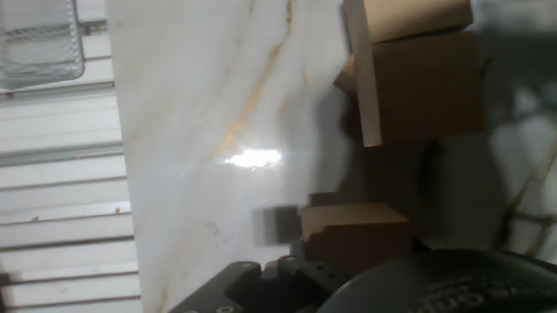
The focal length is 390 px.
From the camera's viewpoint, is the surface at column 417, row 129 closer in than the surface at column 301, row 13? (yes/no)
yes

Need depth of the surface at column 206, row 52 from the camera. [cm]
28.7

what depth is the surface at column 277, row 54 at
[cm]
28.6

What's the distance from my viewpoint to the surface at column 468, row 177, in cm?
28.9

How distant is the surface at column 301, row 13 from the surface at column 206, row 52, in cm?
7.4

How far is the surface at column 281, row 201 from me, looking through this camera, in cm?
29.2

Quick one: depth of the surface at column 520, row 136, in cm?
28.6

Tell me how far it is between the surface at column 281, row 201 and the surface at column 277, row 54. [cm]
10.8

